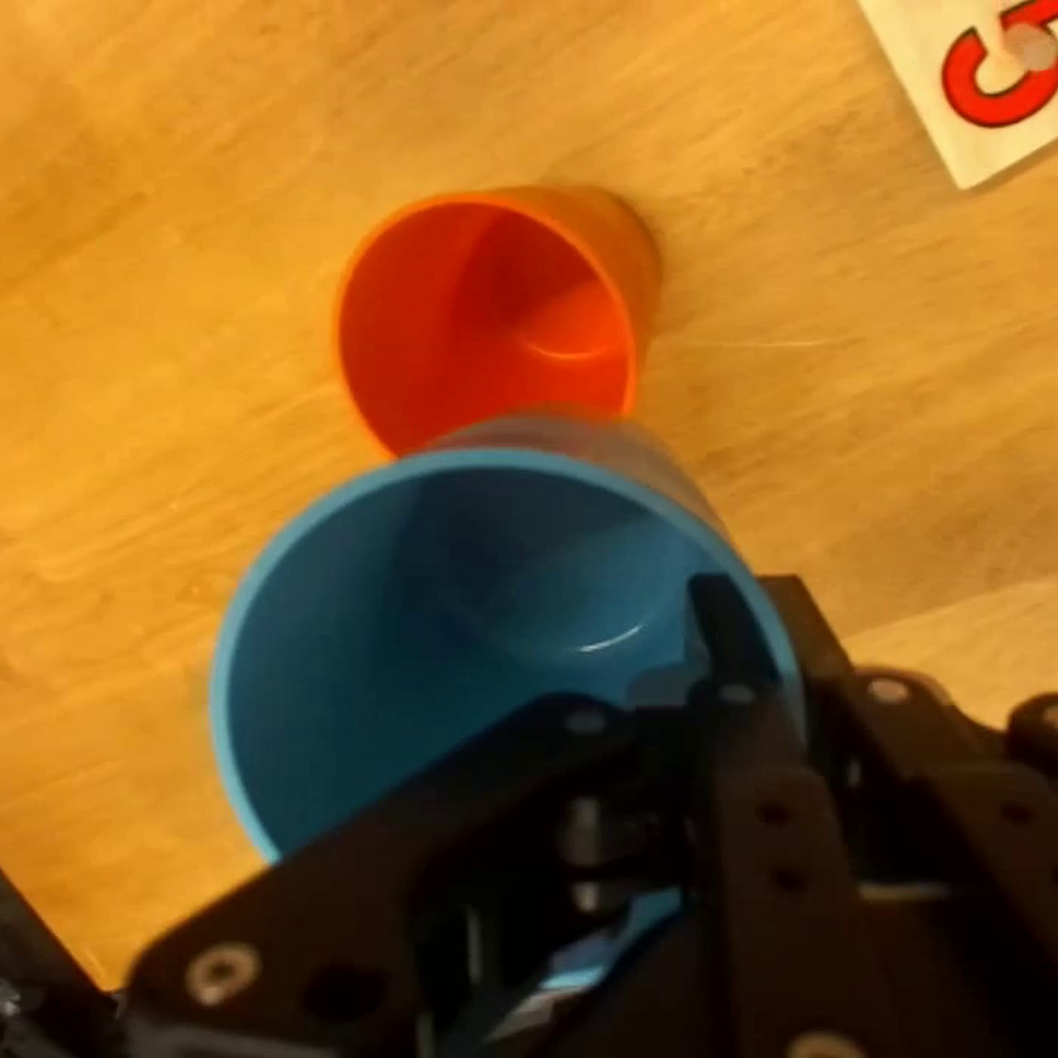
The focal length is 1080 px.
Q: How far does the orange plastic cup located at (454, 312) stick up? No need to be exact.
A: I'd say 8 cm.
